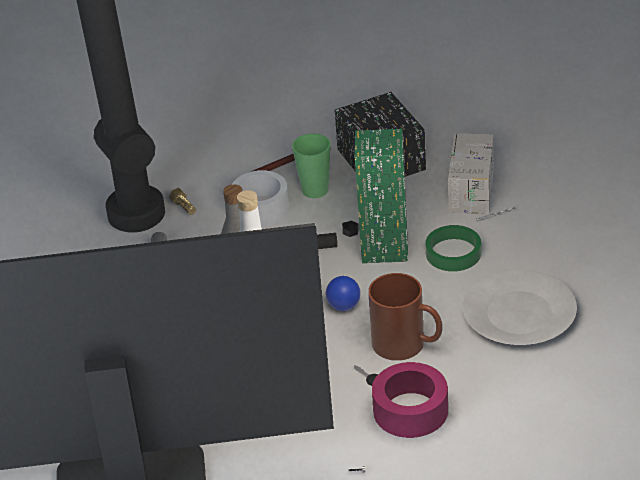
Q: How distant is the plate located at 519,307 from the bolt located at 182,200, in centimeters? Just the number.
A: 64
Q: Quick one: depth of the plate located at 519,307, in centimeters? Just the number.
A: 290
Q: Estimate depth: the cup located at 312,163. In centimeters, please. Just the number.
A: 310
